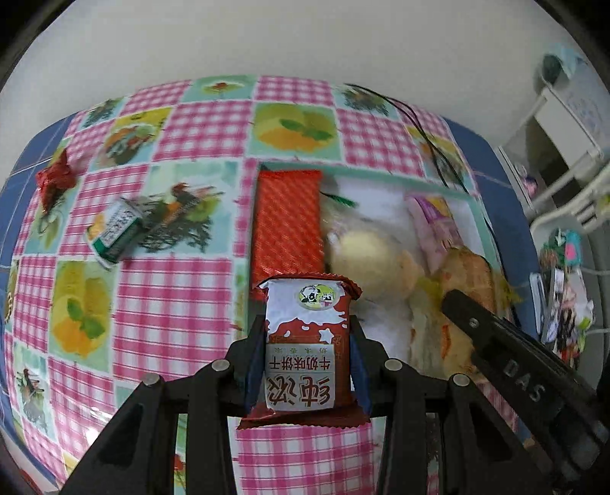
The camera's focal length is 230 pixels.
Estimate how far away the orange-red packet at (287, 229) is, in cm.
18.7
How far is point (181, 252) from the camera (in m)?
0.200
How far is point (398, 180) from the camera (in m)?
0.241
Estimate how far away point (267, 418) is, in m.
0.084
